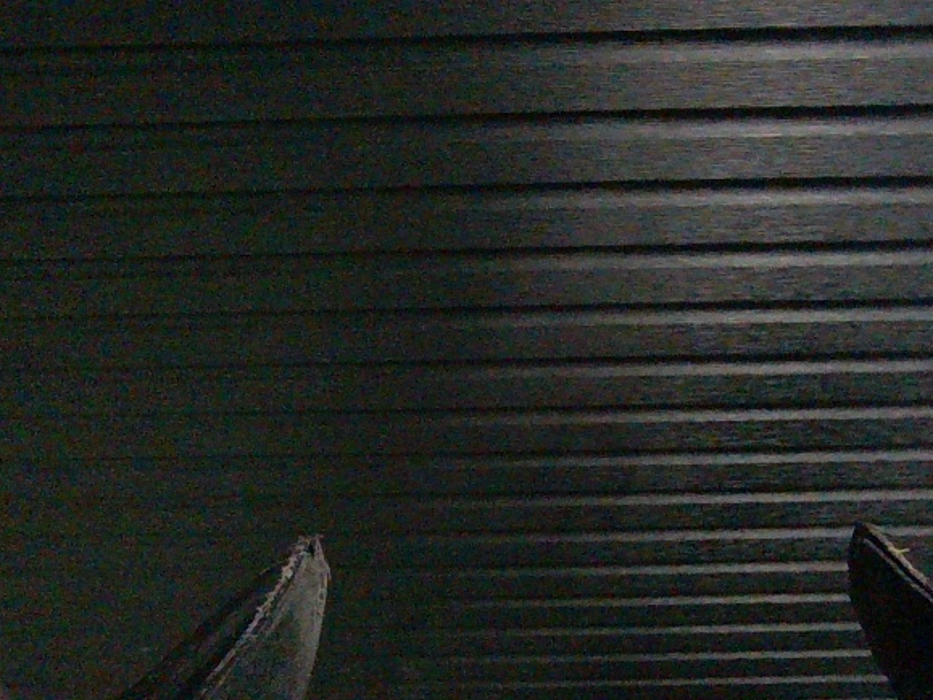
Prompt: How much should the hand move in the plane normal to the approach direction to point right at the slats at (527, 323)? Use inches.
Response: left 0.3 inches, down 1.3 inches

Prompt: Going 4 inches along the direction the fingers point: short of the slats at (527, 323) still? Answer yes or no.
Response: yes

